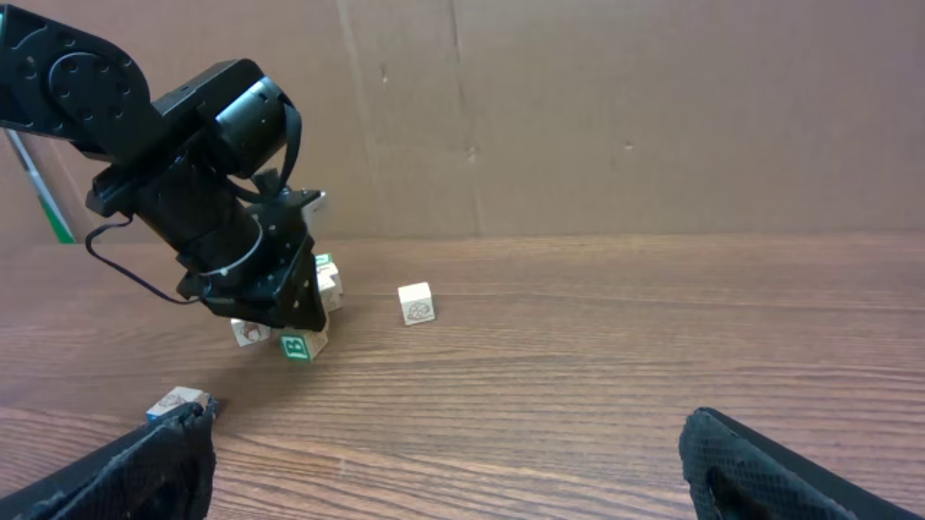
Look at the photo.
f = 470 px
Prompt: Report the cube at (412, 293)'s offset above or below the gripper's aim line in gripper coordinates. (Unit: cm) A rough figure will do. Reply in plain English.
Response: Move the gripper 16 centimetres down.

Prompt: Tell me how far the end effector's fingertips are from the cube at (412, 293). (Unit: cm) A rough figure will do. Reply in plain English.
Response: The gap is 38 centimetres.

